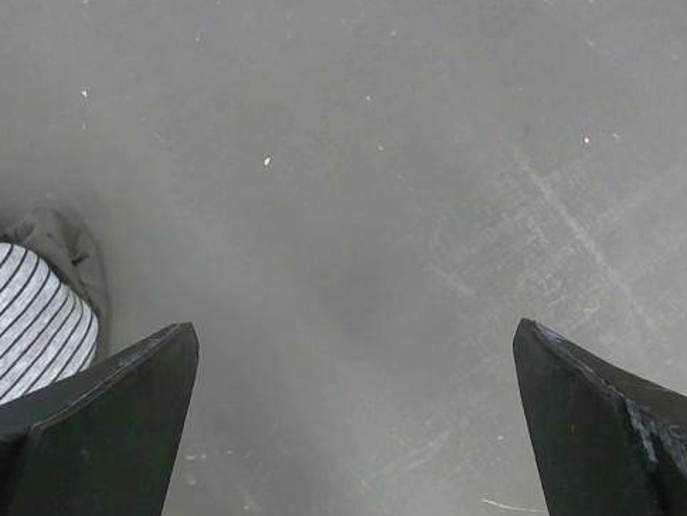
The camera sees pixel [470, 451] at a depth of 276 mm.
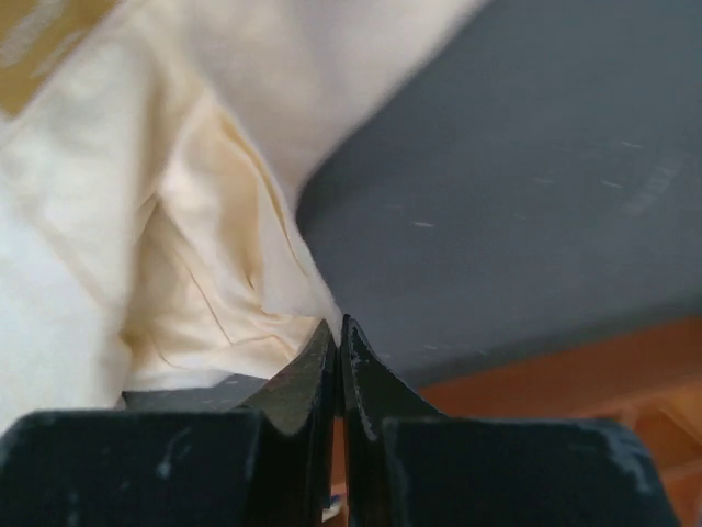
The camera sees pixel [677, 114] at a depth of 221 mm.
